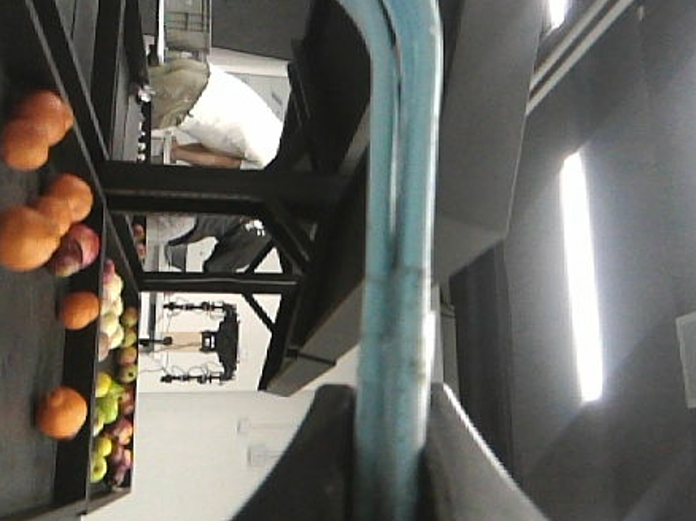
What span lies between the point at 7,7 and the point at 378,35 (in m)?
1.160

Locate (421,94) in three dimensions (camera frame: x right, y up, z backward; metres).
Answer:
(0.009, 0.021, -0.096)

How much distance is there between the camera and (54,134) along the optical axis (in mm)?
1343

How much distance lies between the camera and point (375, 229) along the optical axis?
0.326 feet

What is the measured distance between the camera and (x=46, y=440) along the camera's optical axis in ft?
5.584

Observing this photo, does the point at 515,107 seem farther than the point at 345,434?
Yes

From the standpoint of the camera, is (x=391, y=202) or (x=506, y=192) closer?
(x=391, y=202)

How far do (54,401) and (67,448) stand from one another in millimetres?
260

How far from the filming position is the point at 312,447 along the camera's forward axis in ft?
0.312

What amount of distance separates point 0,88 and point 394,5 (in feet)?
4.252

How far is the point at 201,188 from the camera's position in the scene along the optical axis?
6.725 ft

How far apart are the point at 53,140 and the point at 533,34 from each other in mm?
806

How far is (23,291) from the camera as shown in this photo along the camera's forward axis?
1470mm

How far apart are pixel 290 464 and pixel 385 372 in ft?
0.056

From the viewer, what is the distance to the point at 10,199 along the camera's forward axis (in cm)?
131.9

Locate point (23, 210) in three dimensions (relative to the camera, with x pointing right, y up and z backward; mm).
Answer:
(-503, 78, -1253)

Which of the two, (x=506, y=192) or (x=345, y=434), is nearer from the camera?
(x=345, y=434)

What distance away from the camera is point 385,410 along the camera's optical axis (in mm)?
103

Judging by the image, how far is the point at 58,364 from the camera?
1.816 m

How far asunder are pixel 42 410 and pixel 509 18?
3.832 feet

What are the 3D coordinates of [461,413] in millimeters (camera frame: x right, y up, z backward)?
(22, -29, -151)
